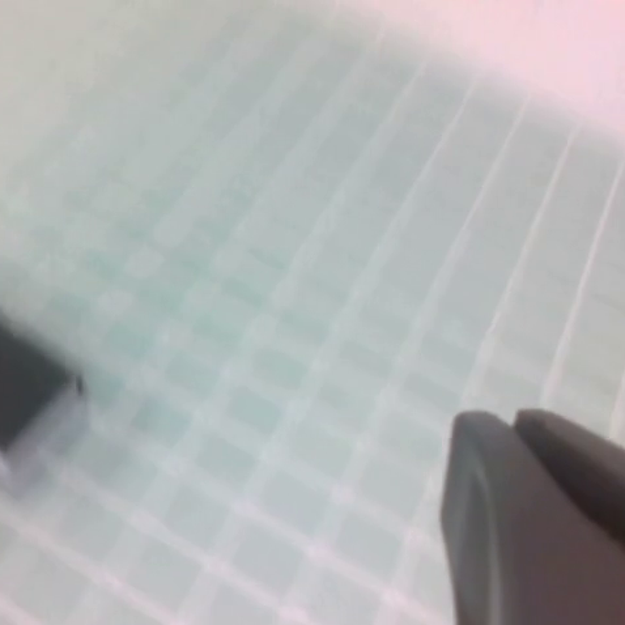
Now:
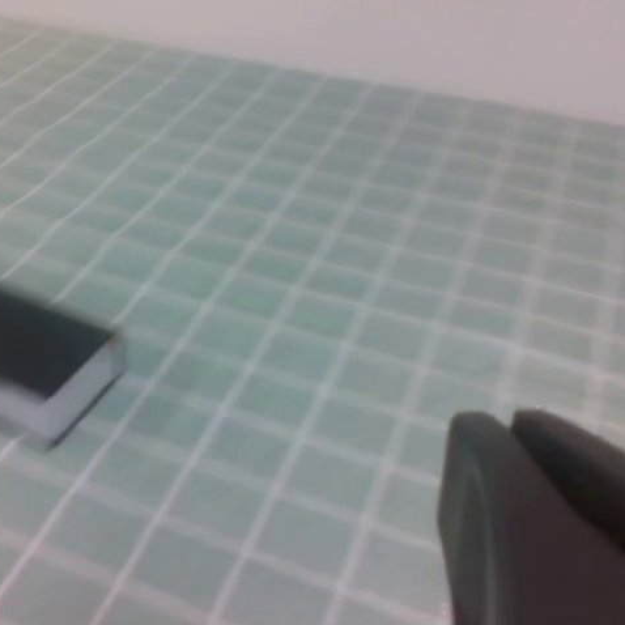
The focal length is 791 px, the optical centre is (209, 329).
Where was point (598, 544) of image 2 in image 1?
on the gripper
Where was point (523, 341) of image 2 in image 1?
hidden
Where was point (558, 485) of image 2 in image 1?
on the gripper
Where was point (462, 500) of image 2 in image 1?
on the gripper
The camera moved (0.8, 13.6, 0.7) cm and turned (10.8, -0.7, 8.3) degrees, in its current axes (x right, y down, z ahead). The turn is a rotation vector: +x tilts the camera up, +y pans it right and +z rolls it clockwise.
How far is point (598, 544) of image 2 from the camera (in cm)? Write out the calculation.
Same point in image 1: it moves with the camera, so can't triangulate
Depth ≈ 8.1 cm
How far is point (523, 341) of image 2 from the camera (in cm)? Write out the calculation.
Same point in image 1: hidden, so can't triangulate
Depth ≈ 51.2 cm
